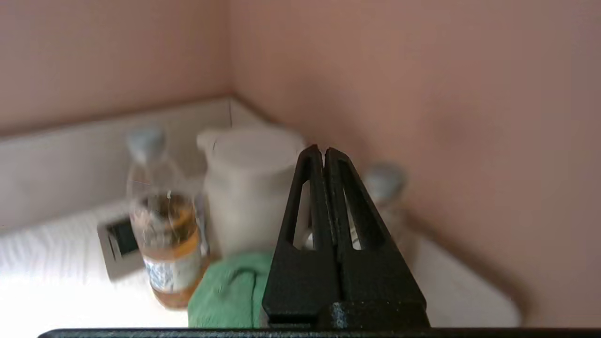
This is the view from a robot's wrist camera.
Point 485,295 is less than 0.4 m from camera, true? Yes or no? Yes
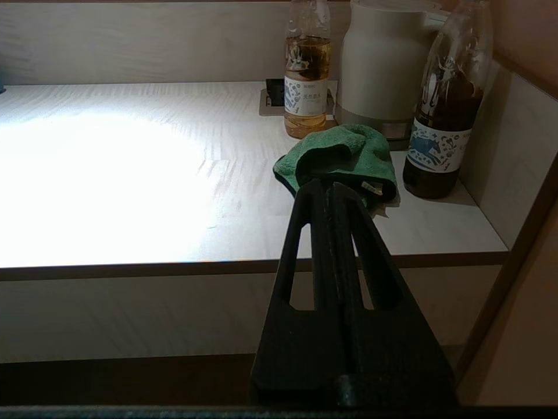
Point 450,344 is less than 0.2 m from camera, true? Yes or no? No
